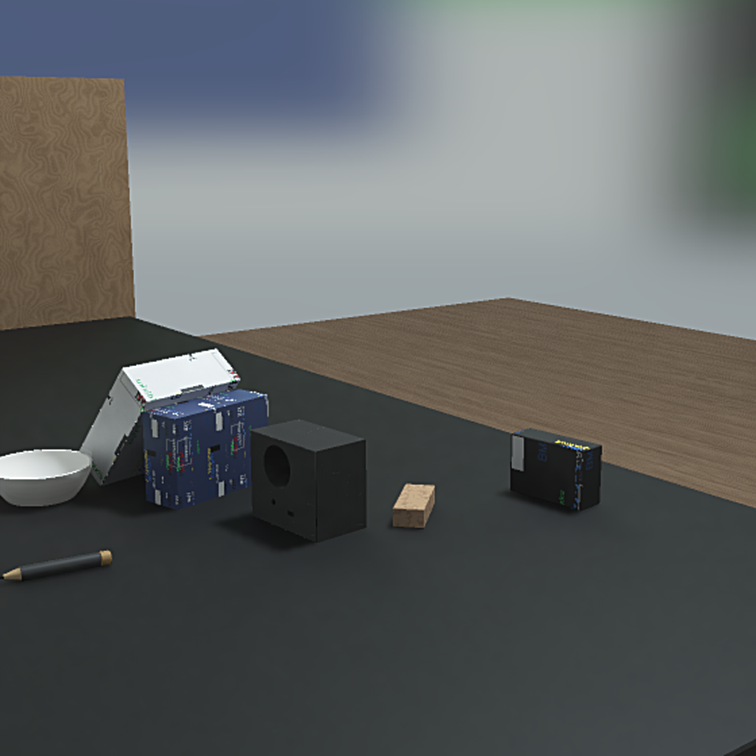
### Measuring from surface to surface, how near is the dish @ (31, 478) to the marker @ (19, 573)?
around 158 mm

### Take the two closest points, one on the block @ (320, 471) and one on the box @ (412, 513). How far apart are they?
around 24 mm

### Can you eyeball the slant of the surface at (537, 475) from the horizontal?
around 90°

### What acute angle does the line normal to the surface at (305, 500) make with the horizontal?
around 0°

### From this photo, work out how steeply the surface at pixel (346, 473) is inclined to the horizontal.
around 90°

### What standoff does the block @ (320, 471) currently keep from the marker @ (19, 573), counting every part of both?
around 159 mm

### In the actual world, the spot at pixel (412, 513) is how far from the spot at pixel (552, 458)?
around 159 mm

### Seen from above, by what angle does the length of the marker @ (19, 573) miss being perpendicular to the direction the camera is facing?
around 29°

